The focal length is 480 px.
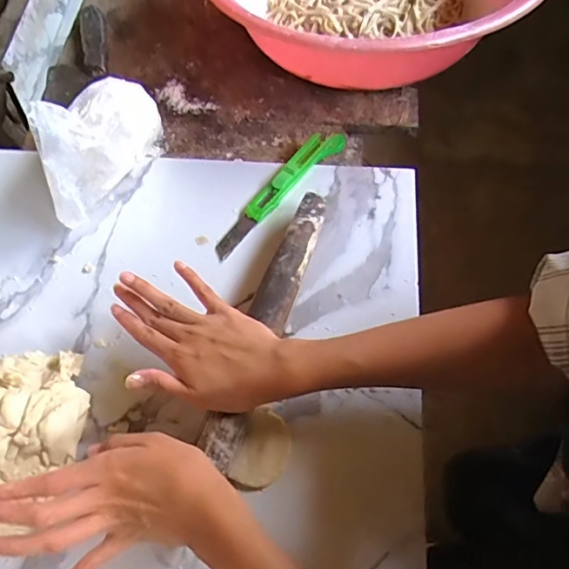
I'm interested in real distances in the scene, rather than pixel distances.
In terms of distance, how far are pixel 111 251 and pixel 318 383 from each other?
10.42 inches

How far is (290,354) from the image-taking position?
0.365 metres

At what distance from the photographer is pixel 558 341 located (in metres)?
0.309

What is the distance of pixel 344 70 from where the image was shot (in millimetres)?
512

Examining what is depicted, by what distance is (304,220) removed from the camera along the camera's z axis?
1.519ft

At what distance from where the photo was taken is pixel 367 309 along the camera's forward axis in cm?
45.8

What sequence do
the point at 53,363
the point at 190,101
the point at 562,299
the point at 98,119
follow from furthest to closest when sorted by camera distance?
the point at 190,101 > the point at 98,119 > the point at 53,363 > the point at 562,299

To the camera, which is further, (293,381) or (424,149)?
(424,149)

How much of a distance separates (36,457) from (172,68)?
486mm

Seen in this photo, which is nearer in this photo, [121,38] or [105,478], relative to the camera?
[105,478]

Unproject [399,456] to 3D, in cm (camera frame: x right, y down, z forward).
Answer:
(9.6, 14.3, 40.2)

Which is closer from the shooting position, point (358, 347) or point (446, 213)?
point (358, 347)

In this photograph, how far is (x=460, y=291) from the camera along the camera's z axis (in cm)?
209.3

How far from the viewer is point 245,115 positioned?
58.3cm

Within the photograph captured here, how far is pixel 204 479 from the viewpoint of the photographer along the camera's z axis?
1.093 ft

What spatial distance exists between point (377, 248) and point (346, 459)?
204 mm

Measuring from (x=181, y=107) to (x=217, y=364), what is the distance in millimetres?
367

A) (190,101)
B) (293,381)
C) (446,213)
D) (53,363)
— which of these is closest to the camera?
(293,381)

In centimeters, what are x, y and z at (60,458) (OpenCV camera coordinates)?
(-17.7, 13.8, 38.2)

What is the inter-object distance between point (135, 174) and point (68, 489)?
33.1cm

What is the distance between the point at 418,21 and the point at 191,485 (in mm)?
599

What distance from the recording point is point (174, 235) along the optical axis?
1.641ft

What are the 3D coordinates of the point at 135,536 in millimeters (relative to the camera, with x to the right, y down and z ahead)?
(-104, 176, 338)
